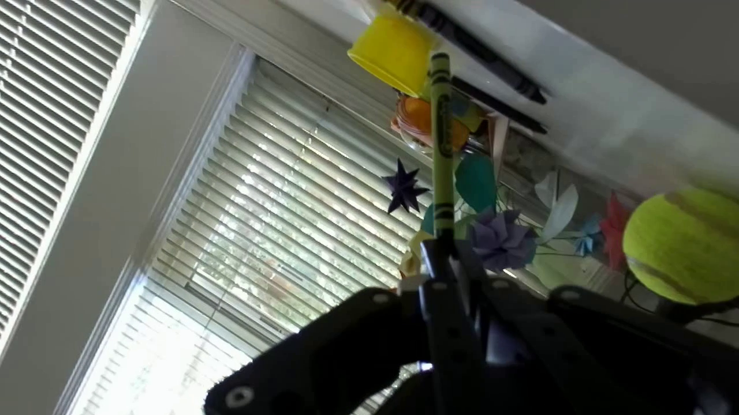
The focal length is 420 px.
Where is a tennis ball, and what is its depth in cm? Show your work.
Location: (684, 244)
Edges: (680, 189), (680, 302)
Size in pixels = 302 - 189 = 113 px
True size ≈ 6.2 cm
Distance from the camera = focal length × true size / size in pixels = 420 × 6.2 / 113 = 23.0 cm
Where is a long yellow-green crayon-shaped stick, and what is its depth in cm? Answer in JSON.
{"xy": [442, 143], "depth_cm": 17.5}
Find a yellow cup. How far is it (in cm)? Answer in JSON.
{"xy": [392, 55], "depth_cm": 27.7}
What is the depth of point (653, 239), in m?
0.232
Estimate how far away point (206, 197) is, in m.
0.686
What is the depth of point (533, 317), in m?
0.104
